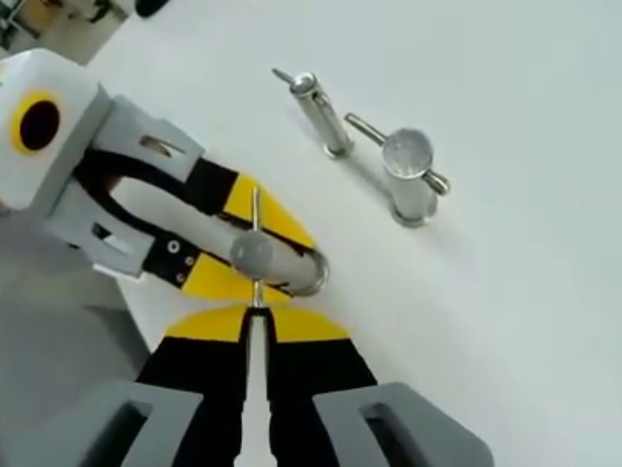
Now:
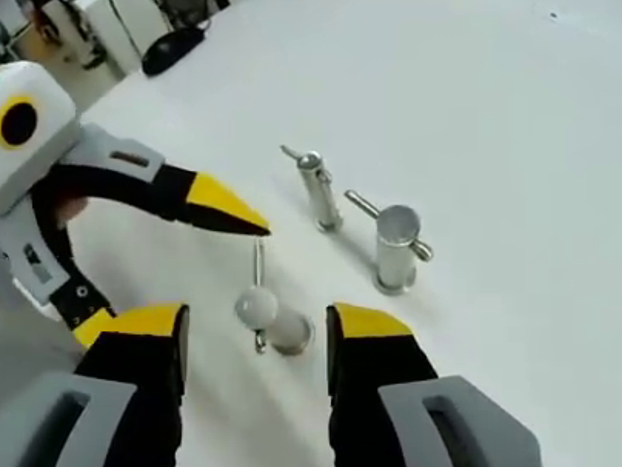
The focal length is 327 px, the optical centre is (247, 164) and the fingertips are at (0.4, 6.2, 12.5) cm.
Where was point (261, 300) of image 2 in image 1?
[256, 246]
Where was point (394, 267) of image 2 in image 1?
[409, 201]
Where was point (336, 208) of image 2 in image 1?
[344, 132]
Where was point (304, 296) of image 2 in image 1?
[316, 231]
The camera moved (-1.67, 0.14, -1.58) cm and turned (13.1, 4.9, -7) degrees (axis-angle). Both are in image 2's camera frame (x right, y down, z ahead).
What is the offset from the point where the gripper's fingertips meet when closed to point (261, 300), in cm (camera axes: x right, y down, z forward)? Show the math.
Match in image 1: (256, 246)
Lens distortion: small
Without the rotation = (256, 246) rotated by (-13.1, -4.9, 7) degrees = (212, 331)
Parallax in x = 212 - 261 = -49 px
Pixels from centre = 212 - 247 = -35 px
Depth = (focal length * move right - pixels from centre * move ahead) / parallax = (327 * (-1.67) - (-35) * (-1.58)) / (-49) = (-546.09 - 55.3) / (-49) = -601.39 / (-49) = 12.3 cm
Right of the camera ≈ 0.6 cm
Down from the camera ≈ 5.5 cm
Offset = (right, down, depth) - fingertips = (0.6, 5.5, 12.3) - (0.4, 6.2, 12.5) = (0.2, -0.7, -0.2) cm
Would closing now pinch that exact spot? yes
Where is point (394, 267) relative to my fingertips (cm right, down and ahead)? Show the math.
Match in image 1: (409, 201)
Lens distortion: too large to triangulate
Depth by eye ≈ 13.6 cm
Right of the camera ≈ 6.9 cm
Down from the camera ≈ 4.8 cm
Offset = (right, down, depth) - fingertips = (6.9, 4.8, 13.6) - (0.4, 6.2, 12.5) = (6.5, -1.4, 1.1) cm
Would closing now pinch that exact spot? no
